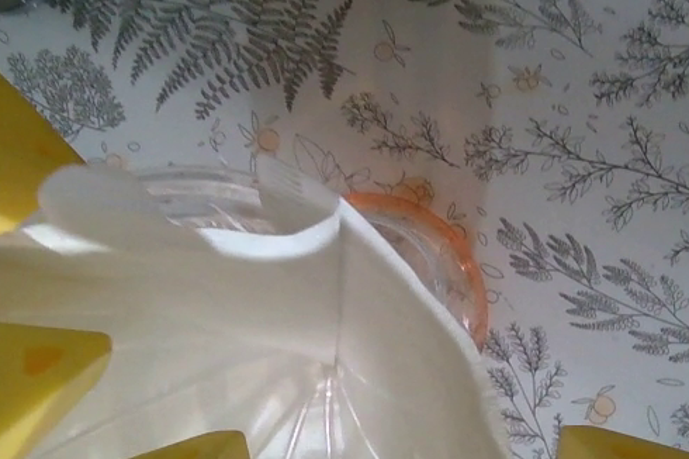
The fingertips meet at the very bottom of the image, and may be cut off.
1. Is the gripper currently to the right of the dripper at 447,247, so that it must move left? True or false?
false
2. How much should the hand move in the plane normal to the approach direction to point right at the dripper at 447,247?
right 0.023 m, down 0.034 m
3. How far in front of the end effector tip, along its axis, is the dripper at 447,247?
0.154 m
